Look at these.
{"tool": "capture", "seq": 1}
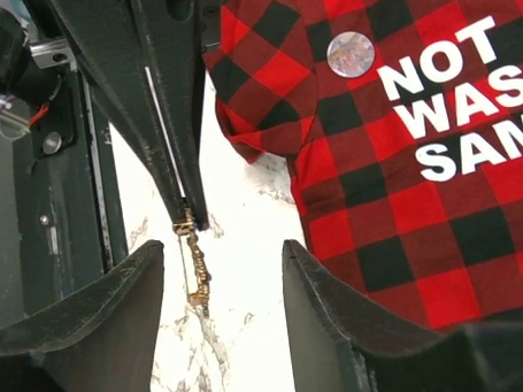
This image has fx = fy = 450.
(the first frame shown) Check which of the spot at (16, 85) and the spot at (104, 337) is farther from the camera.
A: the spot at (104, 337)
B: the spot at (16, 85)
B
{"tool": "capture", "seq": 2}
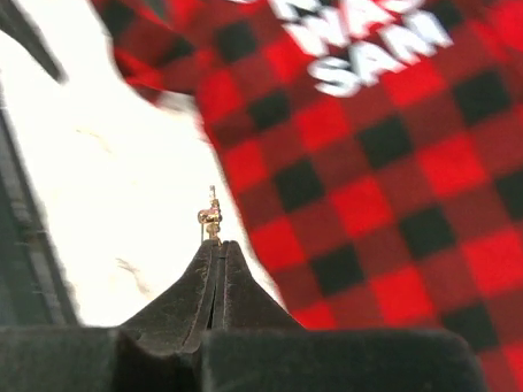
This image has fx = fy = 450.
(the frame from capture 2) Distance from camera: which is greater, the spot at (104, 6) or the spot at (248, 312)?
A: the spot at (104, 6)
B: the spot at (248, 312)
A
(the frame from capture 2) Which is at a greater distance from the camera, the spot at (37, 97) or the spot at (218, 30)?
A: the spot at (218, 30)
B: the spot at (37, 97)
B
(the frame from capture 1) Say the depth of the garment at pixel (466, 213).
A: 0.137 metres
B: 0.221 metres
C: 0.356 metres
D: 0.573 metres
C
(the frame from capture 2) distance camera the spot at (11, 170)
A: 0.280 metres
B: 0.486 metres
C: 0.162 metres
B
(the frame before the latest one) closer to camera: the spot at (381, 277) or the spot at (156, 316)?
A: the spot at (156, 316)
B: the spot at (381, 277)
A
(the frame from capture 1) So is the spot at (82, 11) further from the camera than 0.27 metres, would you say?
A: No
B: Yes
A
